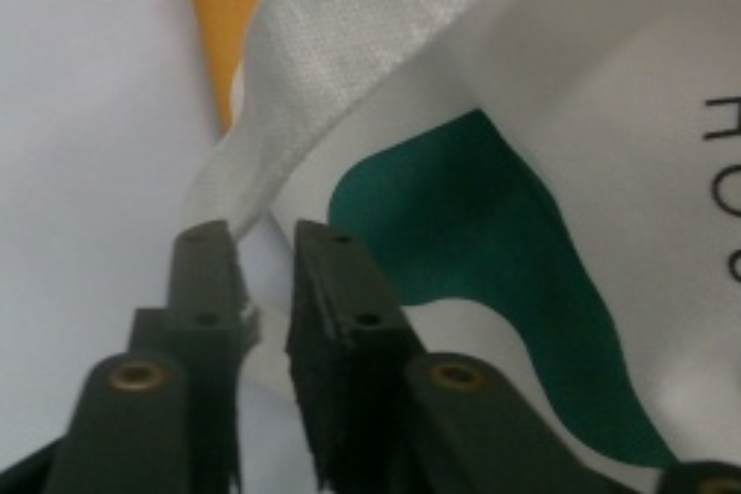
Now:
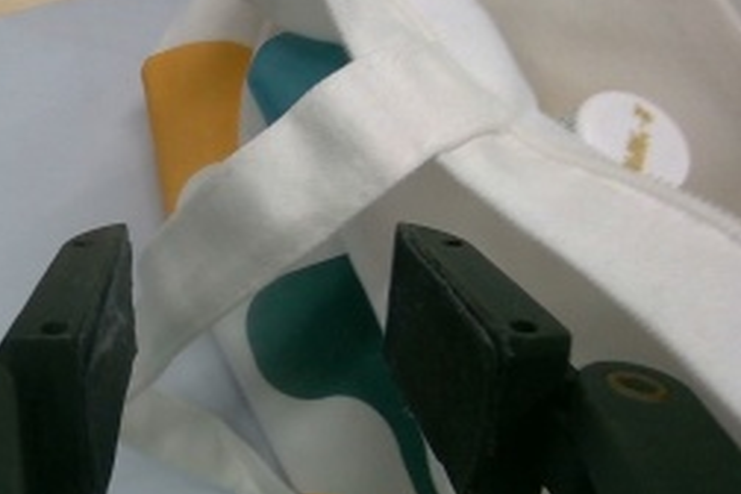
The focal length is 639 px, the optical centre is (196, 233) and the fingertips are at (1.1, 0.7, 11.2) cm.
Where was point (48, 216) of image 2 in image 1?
[75, 115]
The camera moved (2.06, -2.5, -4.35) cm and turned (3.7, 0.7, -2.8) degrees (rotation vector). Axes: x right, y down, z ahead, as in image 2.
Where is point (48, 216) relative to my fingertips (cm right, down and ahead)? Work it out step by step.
Match in image 1: (75, 115)
Lens distortion: small
Without the rotation = (75, 115) rotated by (-3.7, -0.7, 2.8) degrees = (73, 151)
Disparity in y = 151 − 216 = -65 px
Pixels from centre = 151 − 233 = -82 px
Depth = (focal length × move down − pixels from centre × move ahead) / disparity = (639 × (-2.5) − (-82) × (-4.35)) / (-65) = (-1597.5 − 356.7) / (-65) = -1954.2 / (-65) = 30.1 cm
Right of the camera = (x − centre x) × depth / focal length = (48 − 196) × 30.1 / 639 = -7.0 cm
Down from the camera = (y − centre y) × depth / focal length = (216 − 233) × 30.1 / 639 = -0.8 cm
From the fingertips = (right, down, depth) − fingertips = (-7.0, -0.8, 30.1) − (1.1, 0.7, 11.2) = (-8.1, -1.5, 18.9) cm
Is that point where the fingertips would close? no
